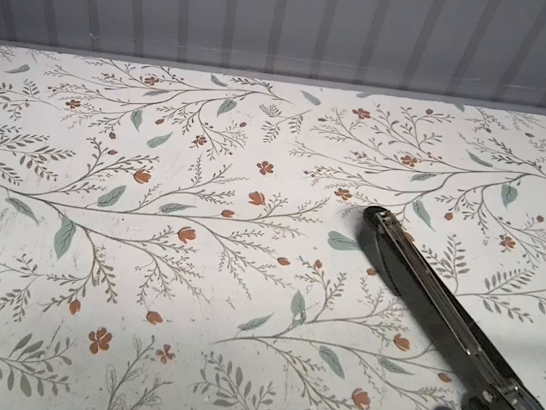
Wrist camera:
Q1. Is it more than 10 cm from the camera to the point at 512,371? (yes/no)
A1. Yes

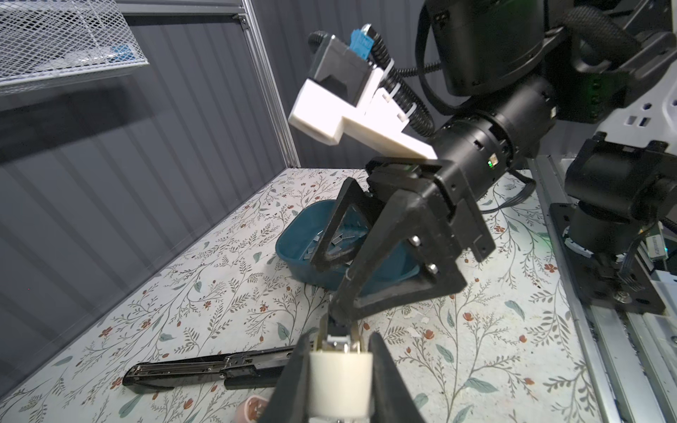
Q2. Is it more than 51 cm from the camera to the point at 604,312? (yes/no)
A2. No

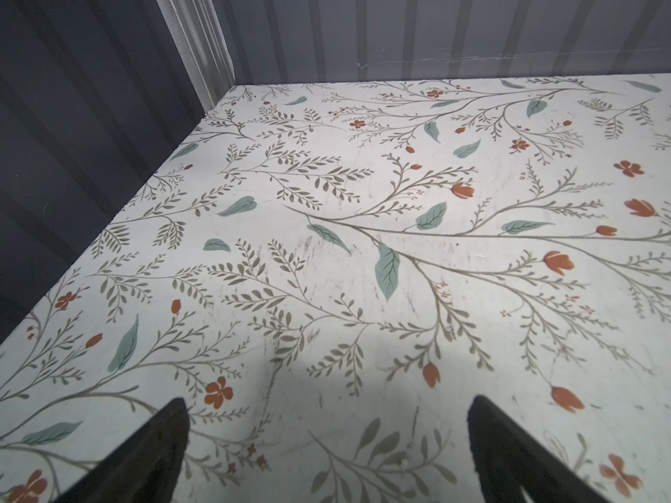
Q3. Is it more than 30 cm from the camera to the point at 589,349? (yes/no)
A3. No

